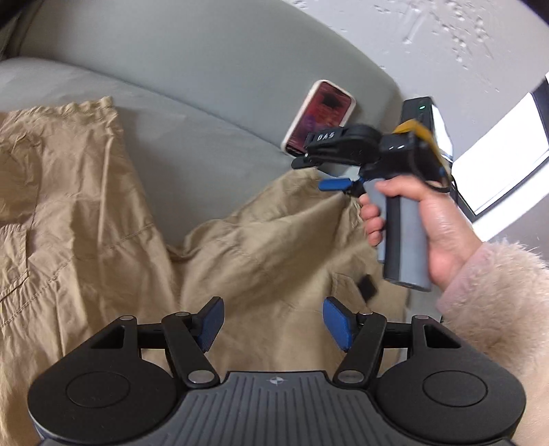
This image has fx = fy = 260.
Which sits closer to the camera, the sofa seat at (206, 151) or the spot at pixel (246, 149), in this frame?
Looking at the sofa seat at (206, 151) and the spot at pixel (246, 149), the camera sits closer to the sofa seat at (206, 151).
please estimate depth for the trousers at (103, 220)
From the lens, the trousers at (103, 220) is about 162 mm away.
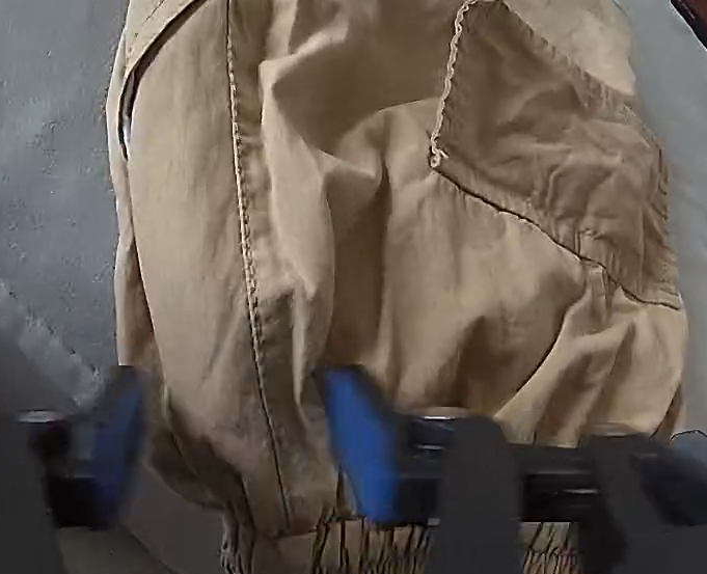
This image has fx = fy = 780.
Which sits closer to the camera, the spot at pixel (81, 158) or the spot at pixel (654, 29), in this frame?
Looking at the spot at pixel (81, 158) and the spot at pixel (654, 29), the camera sits closer to the spot at pixel (81, 158).
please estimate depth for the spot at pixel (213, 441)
From the lens, the spot at pixel (213, 441) is about 142 mm away.
